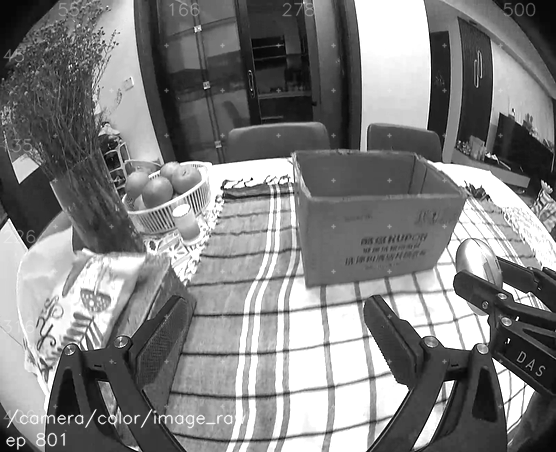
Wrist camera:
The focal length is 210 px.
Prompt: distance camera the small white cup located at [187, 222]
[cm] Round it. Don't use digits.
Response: Thirty-eight centimetres

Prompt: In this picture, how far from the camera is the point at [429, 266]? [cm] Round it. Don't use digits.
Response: Twenty-eight centimetres

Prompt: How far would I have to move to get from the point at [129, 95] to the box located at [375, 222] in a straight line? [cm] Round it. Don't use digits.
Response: One hundred eighty-eight centimetres

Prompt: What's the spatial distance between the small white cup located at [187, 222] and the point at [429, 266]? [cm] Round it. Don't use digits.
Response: Forty-four centimetres

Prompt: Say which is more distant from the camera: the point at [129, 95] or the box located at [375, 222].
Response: The point at [129, 95]

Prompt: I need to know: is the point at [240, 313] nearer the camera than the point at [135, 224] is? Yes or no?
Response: Yes

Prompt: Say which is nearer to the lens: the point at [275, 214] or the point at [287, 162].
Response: The point at [275, 214]

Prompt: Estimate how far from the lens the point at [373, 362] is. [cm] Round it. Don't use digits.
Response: Twenty-one centimetres

